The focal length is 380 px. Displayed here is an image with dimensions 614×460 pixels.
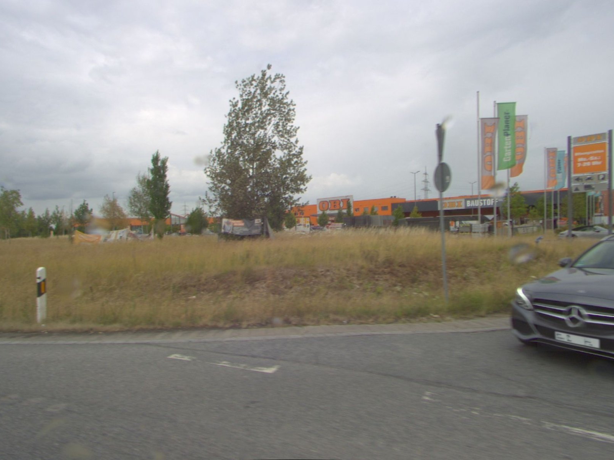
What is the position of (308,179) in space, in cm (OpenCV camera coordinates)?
(9, -286, 2250)

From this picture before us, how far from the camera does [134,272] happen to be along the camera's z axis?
1065cm

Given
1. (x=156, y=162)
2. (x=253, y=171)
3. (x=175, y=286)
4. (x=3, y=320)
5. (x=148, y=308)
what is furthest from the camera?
(x=156, y=162)

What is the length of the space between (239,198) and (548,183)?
38325mm

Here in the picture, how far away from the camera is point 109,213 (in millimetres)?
50835

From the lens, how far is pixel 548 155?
43.8 m

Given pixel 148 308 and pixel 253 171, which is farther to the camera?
pixel 253 171

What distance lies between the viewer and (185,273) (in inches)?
415

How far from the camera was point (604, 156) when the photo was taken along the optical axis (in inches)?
1003

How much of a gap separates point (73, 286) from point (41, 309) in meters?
3.95

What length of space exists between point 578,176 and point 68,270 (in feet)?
99.1

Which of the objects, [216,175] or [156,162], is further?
[156,162]

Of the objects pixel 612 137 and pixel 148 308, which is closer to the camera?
pixel 148 308

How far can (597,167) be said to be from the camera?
25.7 meters

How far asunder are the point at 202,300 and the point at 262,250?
267 centimetres

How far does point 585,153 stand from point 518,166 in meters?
3.94

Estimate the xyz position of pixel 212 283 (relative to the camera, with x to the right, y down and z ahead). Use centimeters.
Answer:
(-253, 139, 994)

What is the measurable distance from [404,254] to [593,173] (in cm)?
2110

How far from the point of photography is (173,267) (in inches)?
430

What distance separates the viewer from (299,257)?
38.2ft

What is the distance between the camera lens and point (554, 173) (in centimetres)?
4369

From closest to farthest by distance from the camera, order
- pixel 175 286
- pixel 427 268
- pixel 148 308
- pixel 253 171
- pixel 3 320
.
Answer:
pixel 3 320 → pixel 148 308 → pixel 175 286 → pixel 427 268 → pixel 253 171

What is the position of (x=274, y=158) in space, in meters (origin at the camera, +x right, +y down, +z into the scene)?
(-1.90, -3.97, 21.71)
